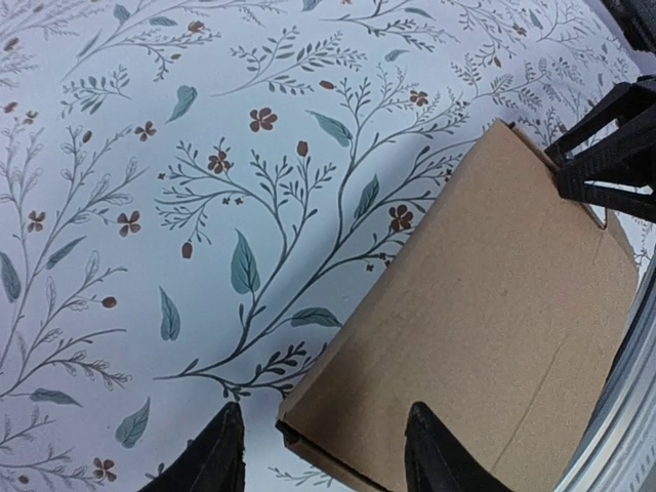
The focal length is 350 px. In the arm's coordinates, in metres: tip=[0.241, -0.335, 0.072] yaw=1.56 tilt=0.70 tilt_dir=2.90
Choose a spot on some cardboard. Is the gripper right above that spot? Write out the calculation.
Cardboard: pixel (493, 322)
Spot straight below the gripper: (314, 407)
Error right in the image ~ 0.075 m
Error up in the image ~ 0.028 m
Image right, in the arm's axes = (cos(yaw), sin(yaw)) = (cos(1.56), sin(1.56)) = (0.011, 1.000)
Image up, in the arm's axes = (-sin(yaw), cos(yaw)) = (-1.000, 0.011)
Move = error right * image right + error up * image up = 0.075 * (0.011, 1.000) + 0.028 * (-1.000, 0.011) = (-0.027, 0.075) m
Target = tip + move = (0.241, -0.335) + (-0.027, 0.075) = (0.214, -0.260) m
Length of the move = sqrt((-0.027)**2 + 0.075**2) = 0.080 m
Lined up (within 0.02 m)? 0.080 >= 0.02, so no
